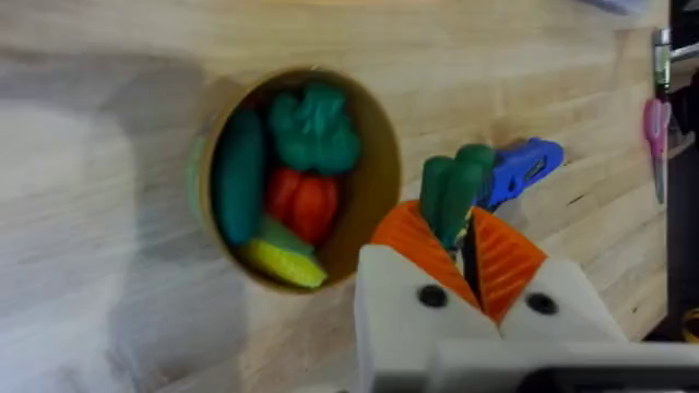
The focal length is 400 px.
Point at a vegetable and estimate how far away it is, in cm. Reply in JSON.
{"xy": [317, 141], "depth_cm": 25.3}
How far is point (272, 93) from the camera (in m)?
0.262
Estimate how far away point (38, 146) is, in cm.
24.6
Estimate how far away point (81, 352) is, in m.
0.268
